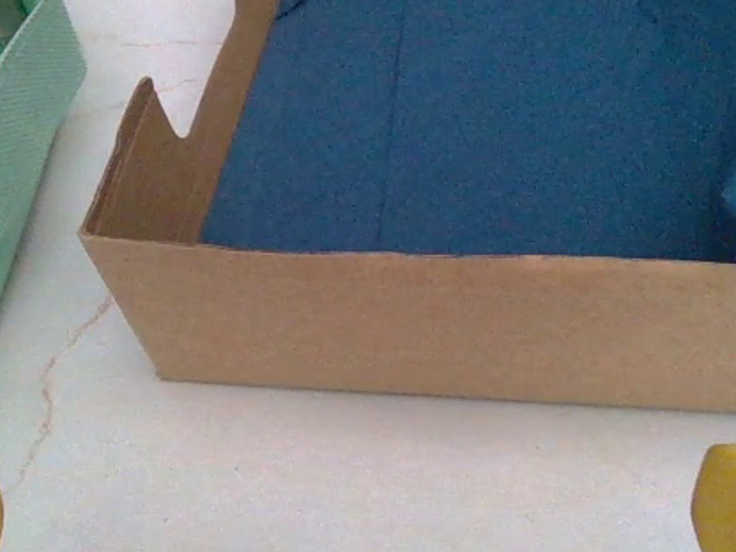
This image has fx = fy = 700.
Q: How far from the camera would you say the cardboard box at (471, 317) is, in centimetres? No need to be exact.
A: Close to 14 cm.
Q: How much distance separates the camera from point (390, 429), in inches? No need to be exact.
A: Estimated at 7 in.
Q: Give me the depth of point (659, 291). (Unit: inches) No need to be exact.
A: The camera is 5 in from point (659, 291).
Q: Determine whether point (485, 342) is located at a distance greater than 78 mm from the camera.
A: Yes
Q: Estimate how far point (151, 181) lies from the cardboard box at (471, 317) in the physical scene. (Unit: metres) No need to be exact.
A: I'd say 0.09 m.
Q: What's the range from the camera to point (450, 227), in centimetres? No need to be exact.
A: Approximately 20 cm.
